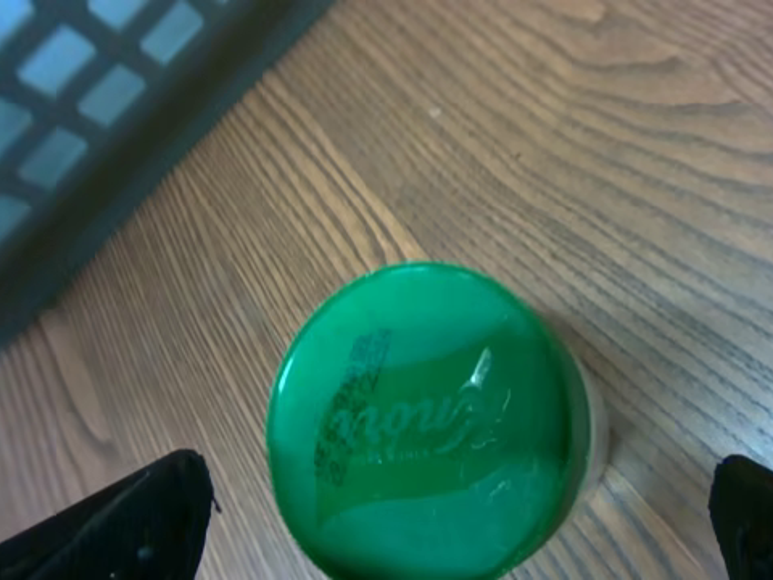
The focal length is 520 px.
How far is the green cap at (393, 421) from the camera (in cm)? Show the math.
Actual span: about 6.6 cm
Opposite edges: (268, 421), (588, 421)
Span in pixels = 588 - 268 = 320 px
Distance from the camera = focal length * actual span / span in pixels = 520 * 6.6 / 320 = 10.7 cm
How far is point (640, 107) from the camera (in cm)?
19.6
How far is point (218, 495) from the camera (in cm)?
20.8
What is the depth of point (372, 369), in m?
0.11
